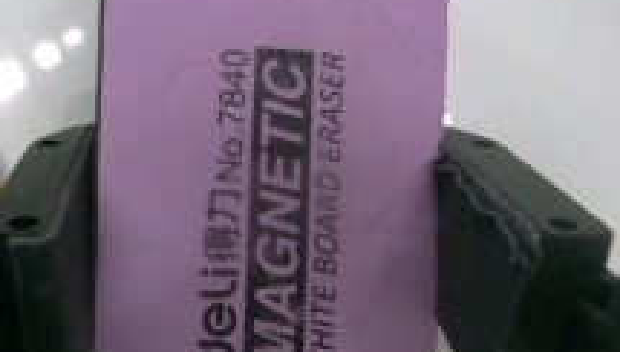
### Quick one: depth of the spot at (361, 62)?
9.6 cm

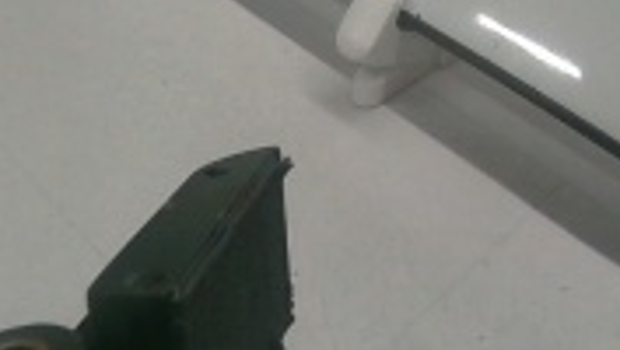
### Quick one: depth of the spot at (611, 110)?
15.9 cm

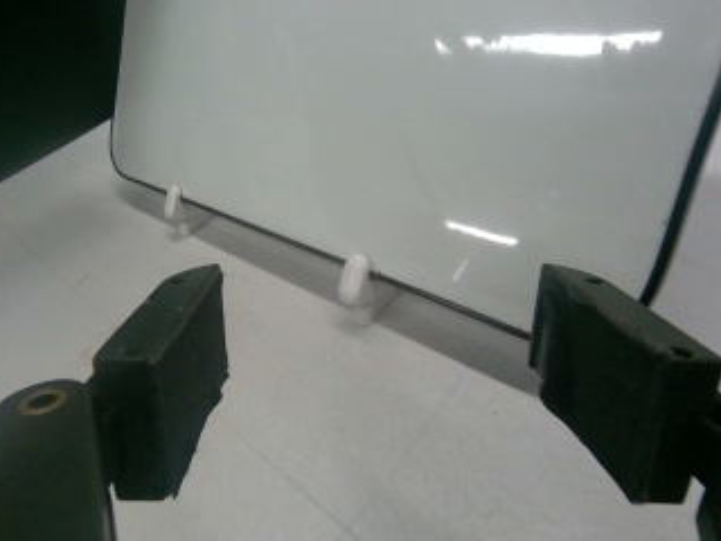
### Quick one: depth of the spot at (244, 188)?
28.0 cm

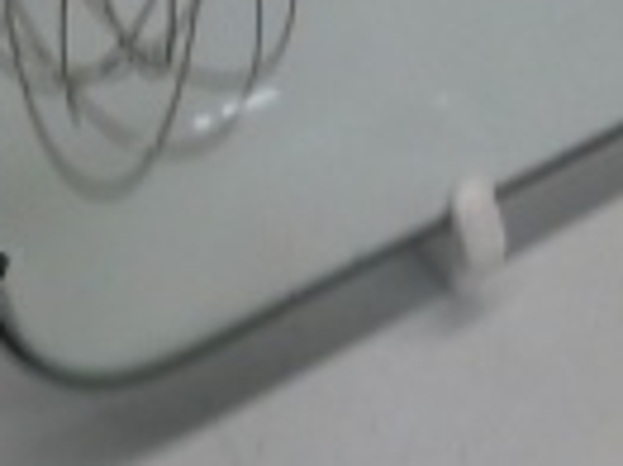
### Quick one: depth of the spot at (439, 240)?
28.7 cm

